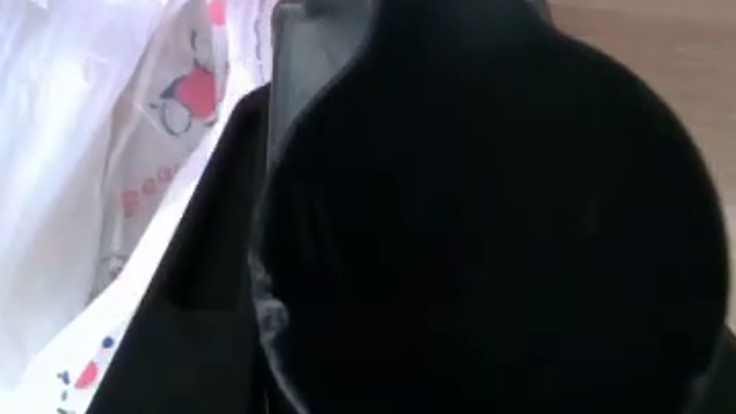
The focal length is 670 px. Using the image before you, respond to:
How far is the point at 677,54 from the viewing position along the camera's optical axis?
1.117ft

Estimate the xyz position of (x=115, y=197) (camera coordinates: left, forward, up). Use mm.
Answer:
(162, 424, 6)

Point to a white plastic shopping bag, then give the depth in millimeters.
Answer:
[64, 185], 417 millimeters

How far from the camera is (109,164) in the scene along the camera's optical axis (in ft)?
1.413

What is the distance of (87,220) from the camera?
1.395 feet

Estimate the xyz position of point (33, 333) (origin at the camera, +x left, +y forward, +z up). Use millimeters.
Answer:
(199, 397, -75)

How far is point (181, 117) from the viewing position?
42.1 cm

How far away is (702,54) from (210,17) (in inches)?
10.99

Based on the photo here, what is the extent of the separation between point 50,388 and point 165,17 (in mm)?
237

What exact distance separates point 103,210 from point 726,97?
1.181ft

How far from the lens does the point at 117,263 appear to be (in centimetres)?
41.1

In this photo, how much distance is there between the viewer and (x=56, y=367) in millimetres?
318

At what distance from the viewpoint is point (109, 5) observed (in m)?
0.413

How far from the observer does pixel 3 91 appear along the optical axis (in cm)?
40.4

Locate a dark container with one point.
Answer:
(497, 290)
